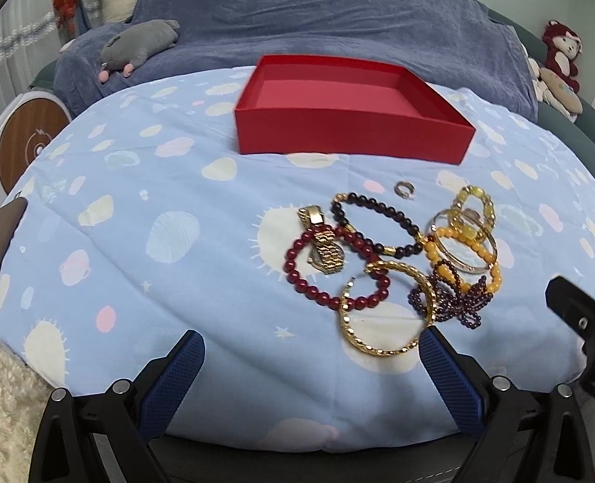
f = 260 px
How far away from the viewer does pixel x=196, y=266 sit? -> 16.6 cm
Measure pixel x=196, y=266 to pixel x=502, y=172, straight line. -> 35.1 cm
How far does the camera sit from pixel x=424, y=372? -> 12.3 cm
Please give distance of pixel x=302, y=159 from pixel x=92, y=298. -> 21.3 cm
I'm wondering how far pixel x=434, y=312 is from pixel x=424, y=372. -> 3.6 cm
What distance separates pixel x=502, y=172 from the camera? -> 25.0 cm
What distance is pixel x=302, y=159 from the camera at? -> 23.7 cm
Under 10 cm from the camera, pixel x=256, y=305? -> Nope
